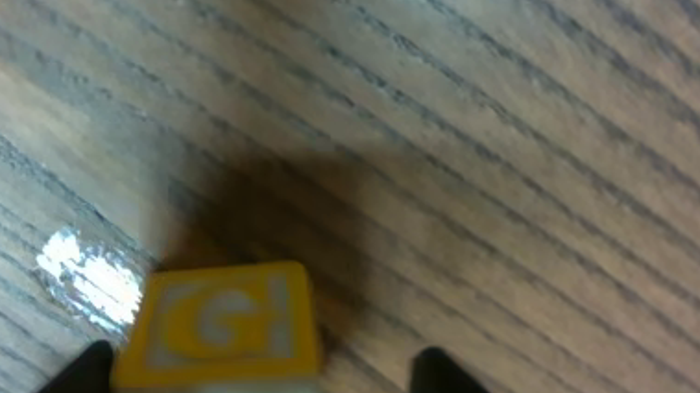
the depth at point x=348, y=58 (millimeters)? Measured from the camera, point x=348, y=58 is 97 millimeters away.
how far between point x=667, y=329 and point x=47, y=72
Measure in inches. Straight-line distance, point x=667, y=329 to point x=47, y=72: 5.0 inches.
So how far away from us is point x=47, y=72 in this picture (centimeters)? Point x=47, y=72 lies at roughly 9.1 centimeters from the camera.
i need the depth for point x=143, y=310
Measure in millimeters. The z-distance from the camera to point x=143, y=310 is 92 millimeters.
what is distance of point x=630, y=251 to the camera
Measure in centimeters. From the lens, point x=630, y=251 is about 12.0 centimeters away.
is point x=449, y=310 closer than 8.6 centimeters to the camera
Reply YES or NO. NO
